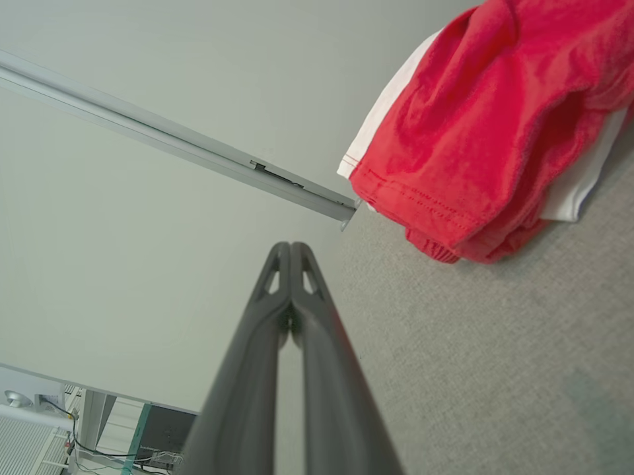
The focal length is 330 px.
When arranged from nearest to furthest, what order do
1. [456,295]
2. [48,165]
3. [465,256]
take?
[465,256] < [456,295] < [48,165]

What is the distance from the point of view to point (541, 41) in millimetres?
163

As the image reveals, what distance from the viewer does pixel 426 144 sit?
7.99 inches

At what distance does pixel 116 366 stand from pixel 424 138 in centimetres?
125.6

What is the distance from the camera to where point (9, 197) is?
69.2 centimetres

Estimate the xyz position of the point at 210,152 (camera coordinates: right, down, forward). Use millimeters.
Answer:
(-231, -184, 688)

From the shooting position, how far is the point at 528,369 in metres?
0.164

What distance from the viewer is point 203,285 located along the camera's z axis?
2.915ft

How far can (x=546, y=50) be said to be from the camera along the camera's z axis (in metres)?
0.156

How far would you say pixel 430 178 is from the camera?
178mm

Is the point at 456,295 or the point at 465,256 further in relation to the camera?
the point at 456,295

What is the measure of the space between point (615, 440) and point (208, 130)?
2.291ft

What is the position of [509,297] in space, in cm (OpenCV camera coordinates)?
(10.5, 3.3, 18.4)

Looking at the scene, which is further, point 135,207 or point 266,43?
point 135,207

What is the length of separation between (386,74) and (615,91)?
55.2 cm

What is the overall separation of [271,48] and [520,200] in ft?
1.845

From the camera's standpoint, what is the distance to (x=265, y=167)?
2.343 ft
